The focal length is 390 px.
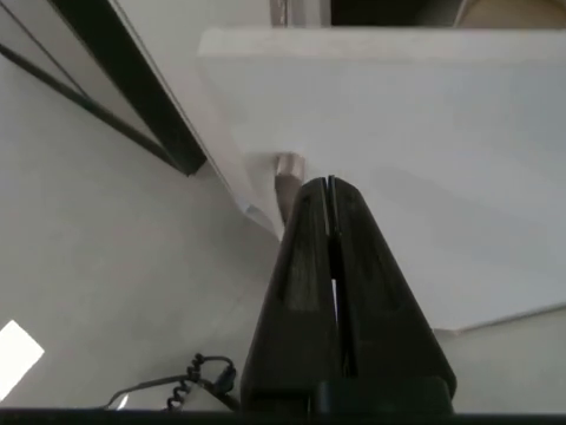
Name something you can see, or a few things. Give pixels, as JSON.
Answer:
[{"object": "coiled cable", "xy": [179, 384]}, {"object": "open door", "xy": [491, 177]}]

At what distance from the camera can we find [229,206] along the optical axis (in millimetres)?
1000

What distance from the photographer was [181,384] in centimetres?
88.9

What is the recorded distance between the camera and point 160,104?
843 mm

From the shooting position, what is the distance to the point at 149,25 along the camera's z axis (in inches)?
18.75

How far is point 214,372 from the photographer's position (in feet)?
2.93
